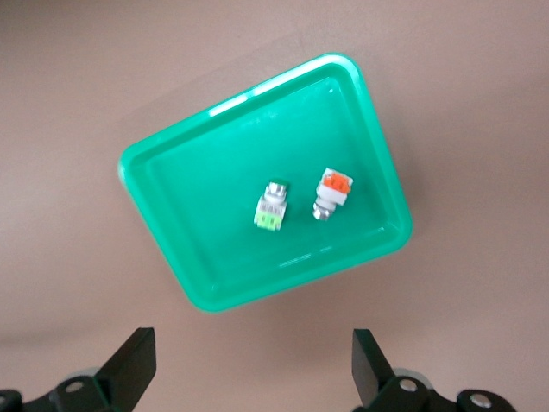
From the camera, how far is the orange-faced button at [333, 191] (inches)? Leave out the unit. 16.5
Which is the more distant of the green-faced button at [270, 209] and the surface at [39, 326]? surface at [39, 326]
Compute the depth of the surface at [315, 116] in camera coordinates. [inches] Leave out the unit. 16.8
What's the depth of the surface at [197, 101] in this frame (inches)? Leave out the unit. 17.1
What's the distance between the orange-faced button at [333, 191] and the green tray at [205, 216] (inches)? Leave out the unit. 7.3
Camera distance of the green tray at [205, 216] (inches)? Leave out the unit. 18.8
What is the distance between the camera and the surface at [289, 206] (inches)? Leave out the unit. 18.2
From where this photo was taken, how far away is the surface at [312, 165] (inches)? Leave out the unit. 17.5
